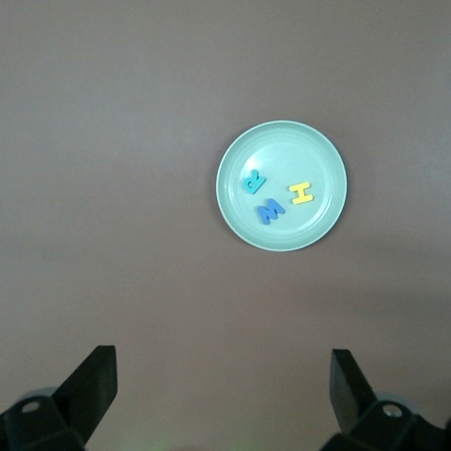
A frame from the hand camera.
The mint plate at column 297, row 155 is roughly 20.0 cm across.
